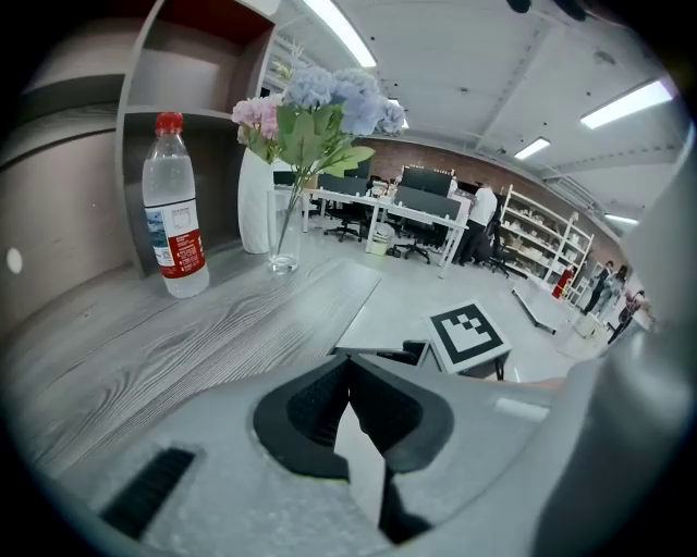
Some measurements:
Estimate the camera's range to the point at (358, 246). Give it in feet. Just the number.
8.6
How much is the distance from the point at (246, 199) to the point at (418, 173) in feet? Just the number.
7.1
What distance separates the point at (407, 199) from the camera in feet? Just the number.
6.3
